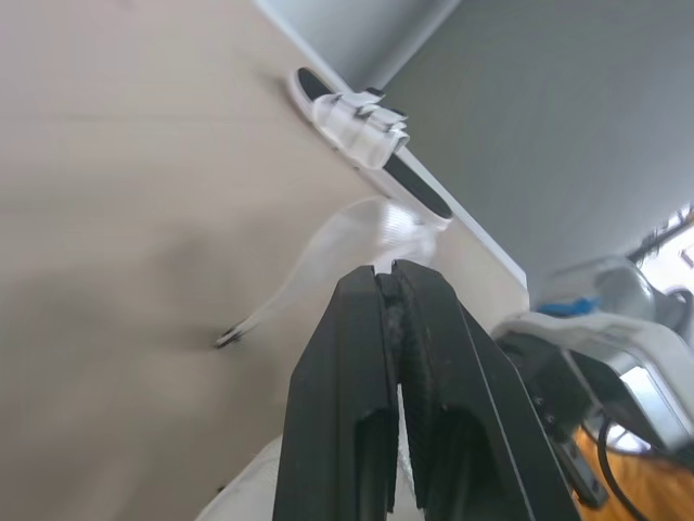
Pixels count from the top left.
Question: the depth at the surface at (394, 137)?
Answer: About 0.47 metres

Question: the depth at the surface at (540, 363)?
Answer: About 0.21 metres

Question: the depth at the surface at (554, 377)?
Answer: About 0.20 metres

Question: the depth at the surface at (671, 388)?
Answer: About 0.16 metres

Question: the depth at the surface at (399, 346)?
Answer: About 0.07 metres

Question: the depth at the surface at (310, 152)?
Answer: About 0.41 metres

